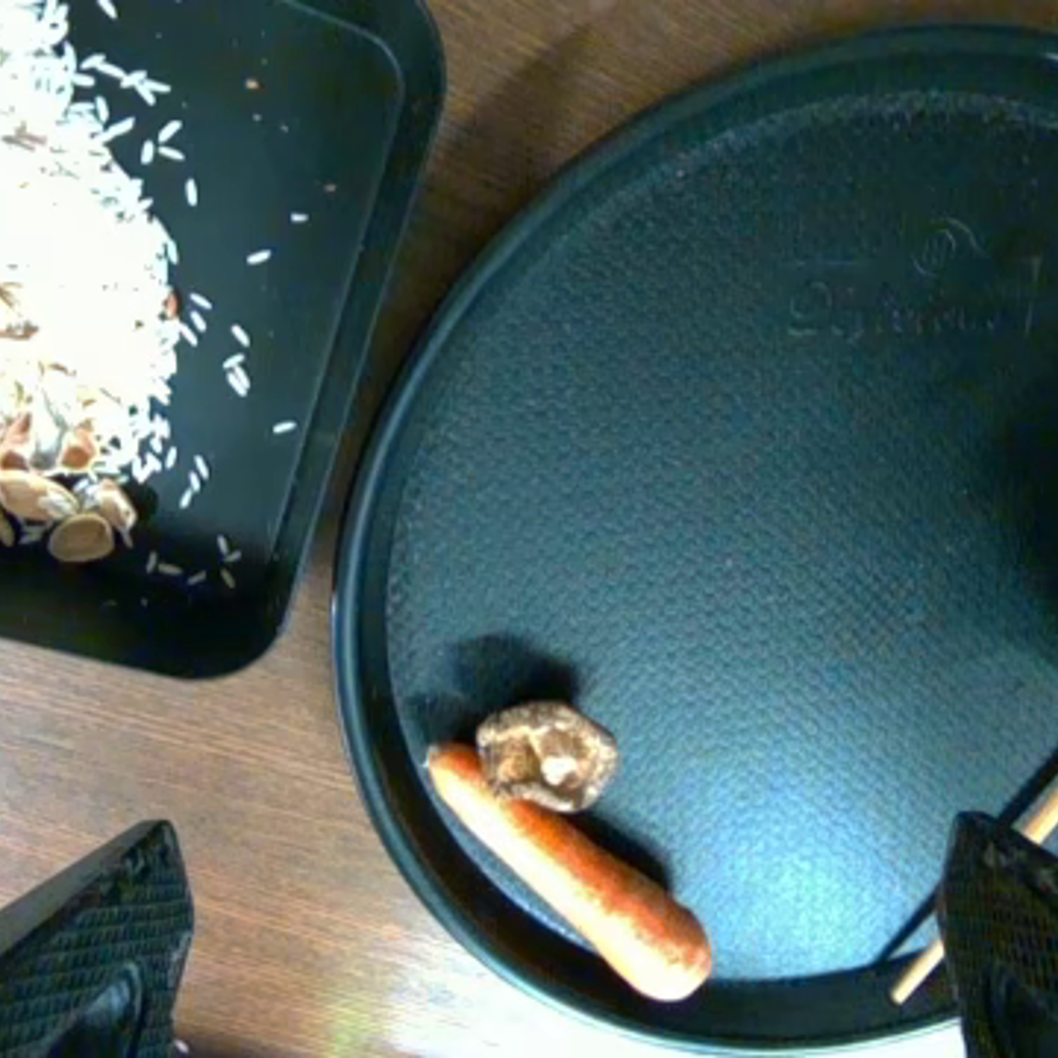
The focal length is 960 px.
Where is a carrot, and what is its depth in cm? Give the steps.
Location: (618, 909)
Edges: (430, 750), (700, 982)
Size in the image = √((700 - 430)² + (982 - 750)²) = 356 px
Real size ≈ 12.7 cm
Depth = focal length × real size / size in the image = 960 × 12.7 / 356 = 34.2 cm
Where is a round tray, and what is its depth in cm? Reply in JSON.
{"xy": [894, 371], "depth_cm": 30.5}
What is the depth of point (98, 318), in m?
0.260
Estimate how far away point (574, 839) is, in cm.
32.9
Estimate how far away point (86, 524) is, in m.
0.277
